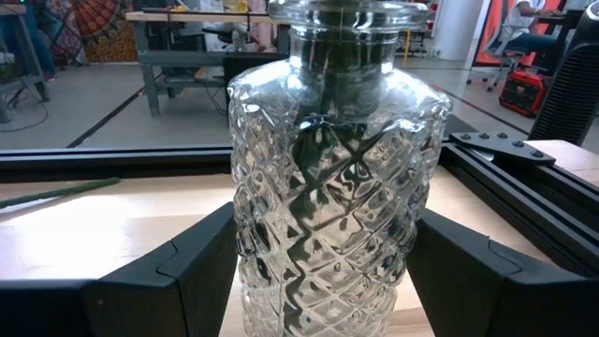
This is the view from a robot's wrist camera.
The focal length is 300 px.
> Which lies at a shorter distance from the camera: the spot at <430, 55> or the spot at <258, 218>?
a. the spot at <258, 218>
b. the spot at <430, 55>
a
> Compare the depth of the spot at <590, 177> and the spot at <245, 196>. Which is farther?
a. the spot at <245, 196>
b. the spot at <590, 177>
b
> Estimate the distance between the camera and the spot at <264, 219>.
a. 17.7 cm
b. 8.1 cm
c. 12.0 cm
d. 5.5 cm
b
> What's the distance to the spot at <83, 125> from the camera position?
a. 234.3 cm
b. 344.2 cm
a
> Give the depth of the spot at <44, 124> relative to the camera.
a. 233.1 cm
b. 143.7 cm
a
